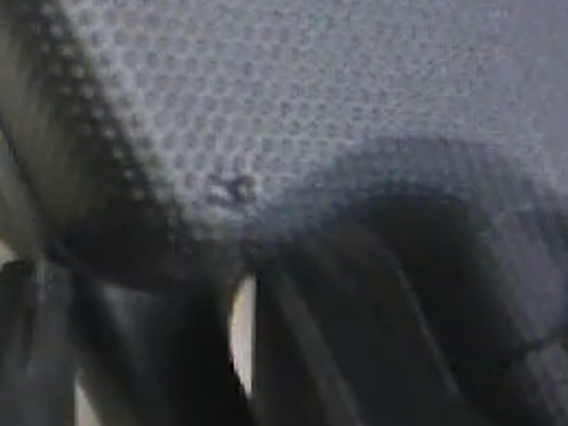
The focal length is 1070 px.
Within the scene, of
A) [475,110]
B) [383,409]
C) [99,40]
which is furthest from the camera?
[475,110]

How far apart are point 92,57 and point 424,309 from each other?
51 millimetres

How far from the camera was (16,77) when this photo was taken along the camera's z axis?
10.9cm

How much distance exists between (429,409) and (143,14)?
4.8cm

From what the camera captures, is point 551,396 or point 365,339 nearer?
point 365,339

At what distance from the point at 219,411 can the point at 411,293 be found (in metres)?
0.026

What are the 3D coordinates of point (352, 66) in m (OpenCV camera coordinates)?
(0.008, -0.016, 0.121)

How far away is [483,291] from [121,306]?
0.041 meters

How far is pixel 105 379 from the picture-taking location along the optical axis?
0.128 m

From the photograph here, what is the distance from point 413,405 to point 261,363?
3.0 centimetres

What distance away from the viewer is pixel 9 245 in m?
0.138

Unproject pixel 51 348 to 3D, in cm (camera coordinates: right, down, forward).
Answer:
(-2.2, 1.3, 10.0)

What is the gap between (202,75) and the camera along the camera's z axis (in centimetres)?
11.0

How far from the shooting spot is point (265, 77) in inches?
4.50

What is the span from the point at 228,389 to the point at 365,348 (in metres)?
0.037

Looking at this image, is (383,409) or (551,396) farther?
(551,396)

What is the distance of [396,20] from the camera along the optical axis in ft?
0.412

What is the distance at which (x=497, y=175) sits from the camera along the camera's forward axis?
0.130 metres

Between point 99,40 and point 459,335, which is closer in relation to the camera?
point 99,40

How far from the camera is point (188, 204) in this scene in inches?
4.24

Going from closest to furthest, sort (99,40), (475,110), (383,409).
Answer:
(383,409), (99,40), (475,110)

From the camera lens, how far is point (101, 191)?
0.353 feet

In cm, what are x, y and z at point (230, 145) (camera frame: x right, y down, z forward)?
(-0.5, -0.7, 11.1)
